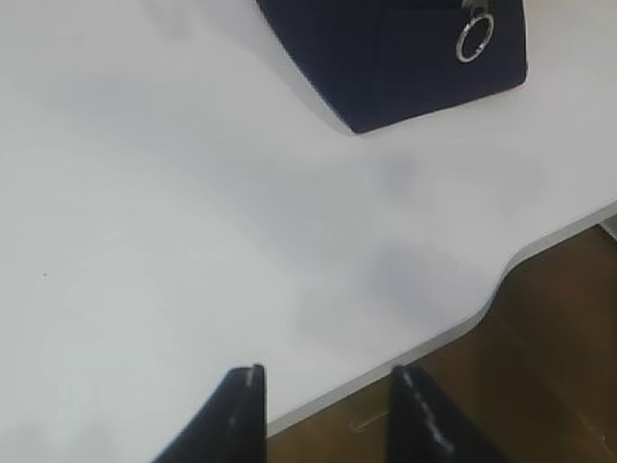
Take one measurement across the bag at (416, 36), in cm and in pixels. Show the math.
Real span ~ 18.4 cm
Opposite edges: (278, 36), (525, 36)
Span in pixels = 525 - 278 = 247 px
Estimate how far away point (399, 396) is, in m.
0.104
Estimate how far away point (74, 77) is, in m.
0.511
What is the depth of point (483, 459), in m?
0.085
